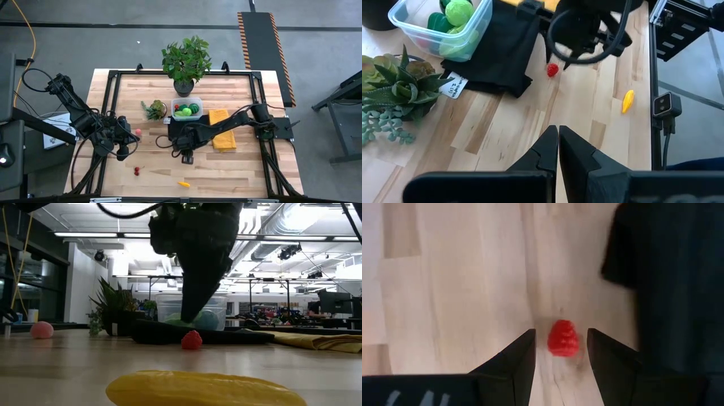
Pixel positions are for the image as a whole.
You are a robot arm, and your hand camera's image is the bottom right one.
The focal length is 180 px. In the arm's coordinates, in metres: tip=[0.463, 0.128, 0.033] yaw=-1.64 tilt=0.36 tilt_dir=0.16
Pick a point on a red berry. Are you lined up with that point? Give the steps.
Red berry: at (563, 338)
Going straight down, the gripper lands at: (563, 329)
Offset right in the image ≈ -0.001 m
Offset up in the image ≈ -0.006 m
Image right, in the arm's axes = (cos(yaw), sin(yaw)) = (cos(-1.64), sin(-1.64)) = (-0.069, -0.998)
Image up, in the arm's axes = (-sin(yaw), cos(yaw)) = (0.998, -0.069)
Move = offset right × image right + offset up × image up = -0.001 × (-0.069, -0.998) + (-0.006) × (0.998, -0.069) = (-0.006, 0.001) m
New position = tip + move = (0.463, 0.128) + (-0.006, 0.001) = (0.457, 0.129) m
Length of the move = √((-0.006)² + 0.001²) = 0.006 m
Lined up (within 0.02 m)? 0.006 < 0.02, so yes
